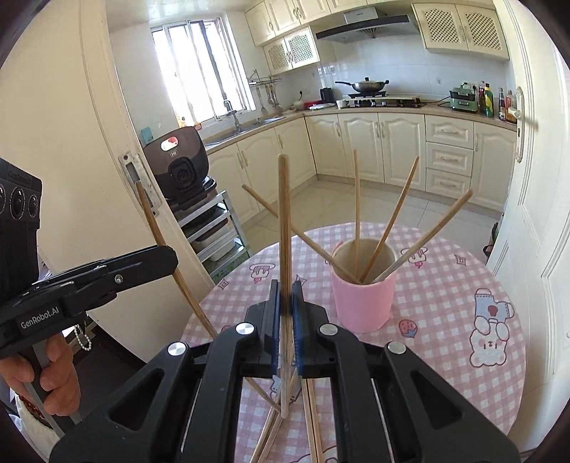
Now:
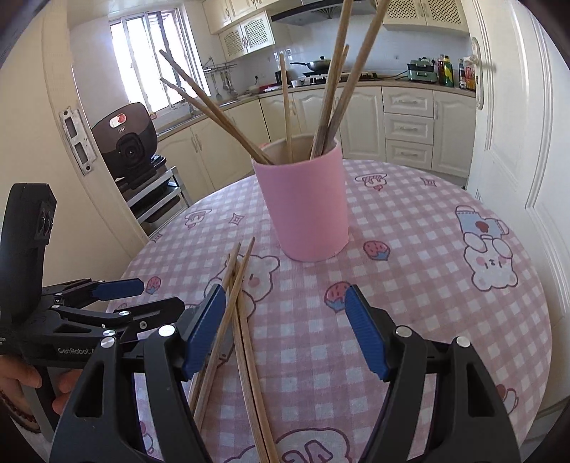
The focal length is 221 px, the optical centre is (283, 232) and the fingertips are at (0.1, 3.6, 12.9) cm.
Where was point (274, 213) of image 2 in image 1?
[341, 302]
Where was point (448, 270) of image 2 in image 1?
[454, 349]
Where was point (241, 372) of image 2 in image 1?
[305, 408]
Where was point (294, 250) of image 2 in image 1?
[349, 325]
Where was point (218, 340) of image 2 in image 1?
[290, 387]
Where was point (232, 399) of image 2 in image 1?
[297, 425]
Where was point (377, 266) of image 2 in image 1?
[406, 342]
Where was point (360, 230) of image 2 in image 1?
[399, 309]
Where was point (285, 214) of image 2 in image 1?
[349, 304]
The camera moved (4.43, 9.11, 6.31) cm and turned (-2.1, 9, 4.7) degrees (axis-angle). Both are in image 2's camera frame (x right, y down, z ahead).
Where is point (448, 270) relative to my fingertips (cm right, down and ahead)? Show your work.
In image 1: (454, 349)
Lens distortion: too large to triangulate
Depth ≈ 16.7 cm
Right of the camera ≈ 15.9 cm
Down from the camera ≈ 3.7 cm
Offset = (right, down, depth) − fingertips = (15.9, 3.7, 16.7) − (0.1, 3.6, 12.9) = (15.8, 0.1, 3.8) cm
Between the fingers? no
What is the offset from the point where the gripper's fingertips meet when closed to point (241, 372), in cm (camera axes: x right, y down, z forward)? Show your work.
In image 1: (305, 408)
Lens distortion: too large to triangulate
Depth ≈ 14.3 cm
Right of the camera ≈ -3.3 cm
Down from the camera ≈ 10.8 cm
Offset = (right, down, depth) − fingertips = (-3.3, 10.8, 14.3) − (0.1, 3.6, 12.9) = (-3.4, 7.2, 1.4) cm
Between the fingers? no
